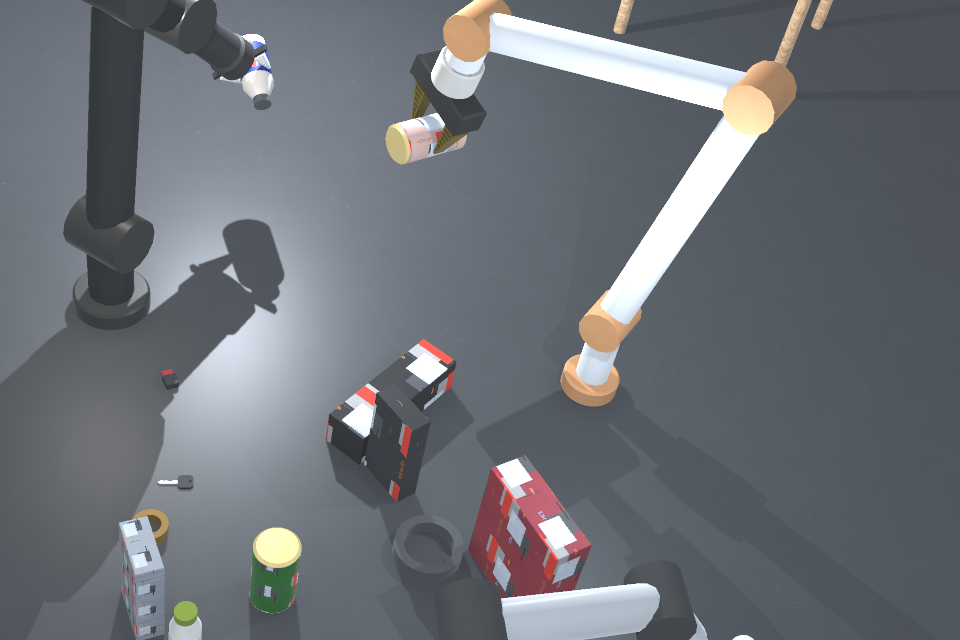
[request] Report the depth value at the key located at x=181, y=482. Reply in plain English.
[reply] Measured from the camera, the key located at x=181, y=482 is 1.99 meters away.
[request] Distance of the spot at pixel x=419, y=432 from camera < 4.5 meters? Yes or no?
[reply] yes
[request] Please compute the straight-line distance between the spot at pixel x=451, y=548 and the plug located at x=170, y=379. Reply in plain English.
[reply] The Euclidean distance from the spot at pixel x=451, y=548 to the plug located at x=170, y=379 measures 0.53 meters.
